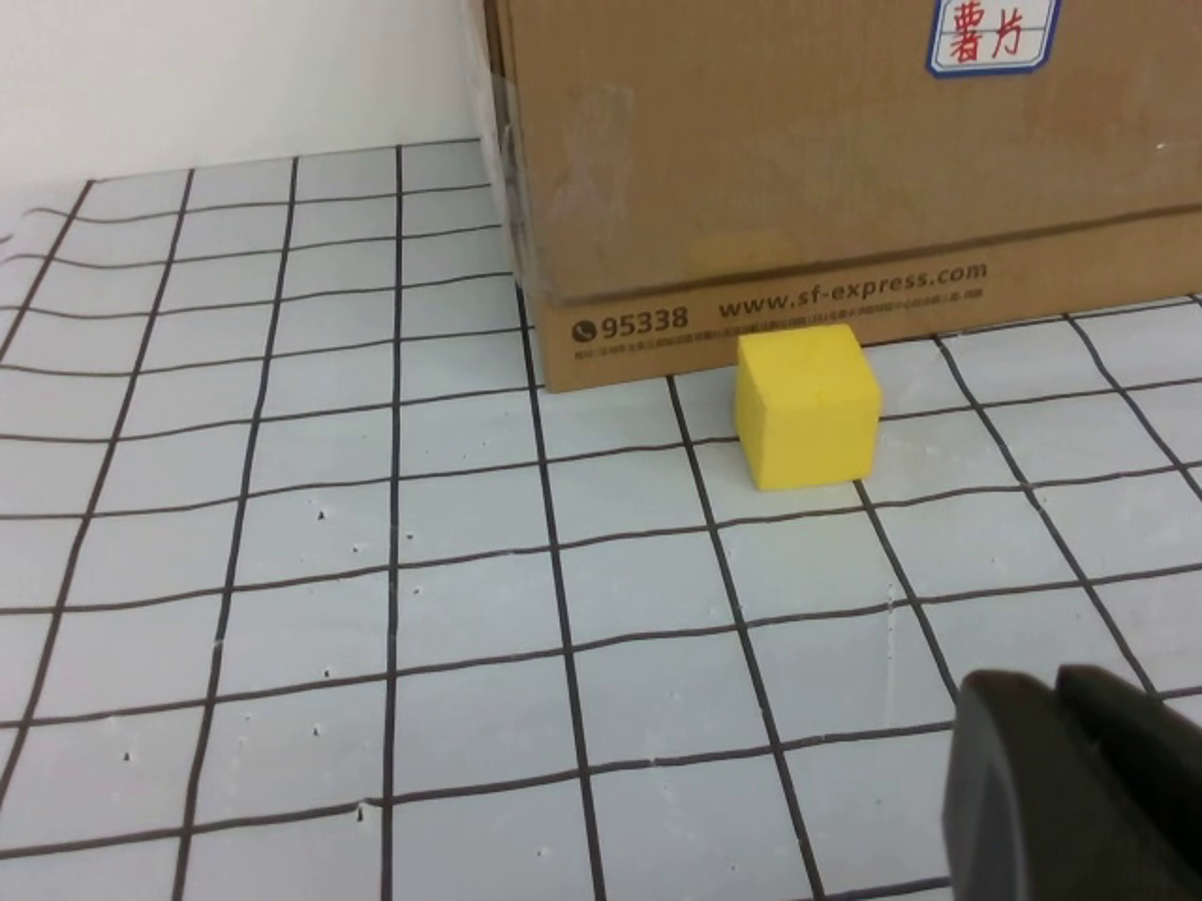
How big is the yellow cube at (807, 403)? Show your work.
Actual size: about 5.1 cm
Edge pixels: (798, 330), (817, 484)
Size in pixels = sqrt((817 - 798)^2 + (484 - 330)^2) = 155 px
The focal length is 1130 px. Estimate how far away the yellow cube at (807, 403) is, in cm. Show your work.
Distance = focal length * actual size / size in pixels = 1130 * 5.1 / 155 = 37.2 cm
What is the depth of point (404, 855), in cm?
28.1
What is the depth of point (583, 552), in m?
0.356
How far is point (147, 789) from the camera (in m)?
0.300
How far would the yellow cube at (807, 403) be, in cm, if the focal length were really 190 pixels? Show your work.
Distance = focal length * actual size / size in pixels = 190 * 5.1 / 155 = 6.3 cm
